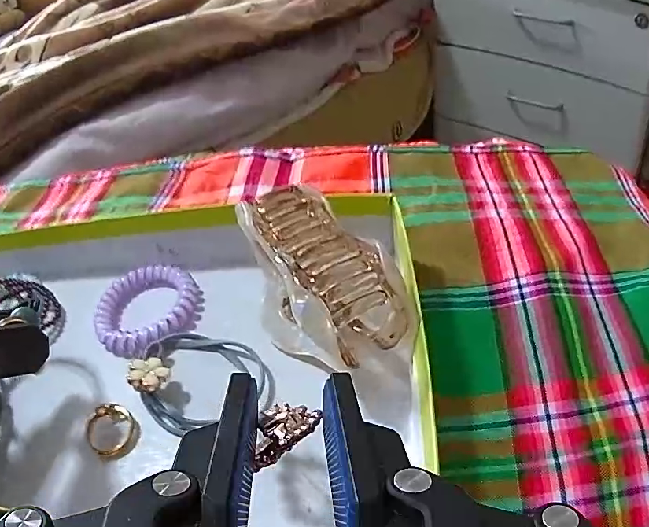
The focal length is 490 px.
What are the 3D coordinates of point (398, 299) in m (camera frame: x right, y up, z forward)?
(0.024, -0.012, 0.158)

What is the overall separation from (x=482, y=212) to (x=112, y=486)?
0.706 ft

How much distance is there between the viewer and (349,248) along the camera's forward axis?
16.8 centimetres

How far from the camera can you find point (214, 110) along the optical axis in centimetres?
54.4

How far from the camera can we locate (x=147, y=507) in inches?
2.67

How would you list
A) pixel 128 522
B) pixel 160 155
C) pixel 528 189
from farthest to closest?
pixel 160 155 > pixel 528 189 > pixel 128 522

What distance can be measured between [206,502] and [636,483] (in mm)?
147

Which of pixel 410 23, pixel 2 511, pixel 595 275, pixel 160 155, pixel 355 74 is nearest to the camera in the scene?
pixel 2 511

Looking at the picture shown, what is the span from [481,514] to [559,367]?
120mm

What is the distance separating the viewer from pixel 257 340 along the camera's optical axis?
0.199 metres

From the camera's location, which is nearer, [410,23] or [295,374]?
[295,374]

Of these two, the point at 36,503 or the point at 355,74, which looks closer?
the point at 36,503

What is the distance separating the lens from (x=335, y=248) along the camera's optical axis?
0.553 ft

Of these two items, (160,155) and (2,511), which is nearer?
(2,511)

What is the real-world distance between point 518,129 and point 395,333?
70.6cm

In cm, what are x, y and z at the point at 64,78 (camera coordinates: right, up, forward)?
(-31.1, 22.7, 49.5)

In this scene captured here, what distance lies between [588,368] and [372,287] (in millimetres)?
97

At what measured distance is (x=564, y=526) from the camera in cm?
6.5

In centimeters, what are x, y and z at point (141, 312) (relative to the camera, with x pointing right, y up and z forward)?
(-8.6, -2.3, 21.6)

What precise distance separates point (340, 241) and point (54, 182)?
26.7 centimetres

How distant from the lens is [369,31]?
69.5cm

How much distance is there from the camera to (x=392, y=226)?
0.698ft

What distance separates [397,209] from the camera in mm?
204
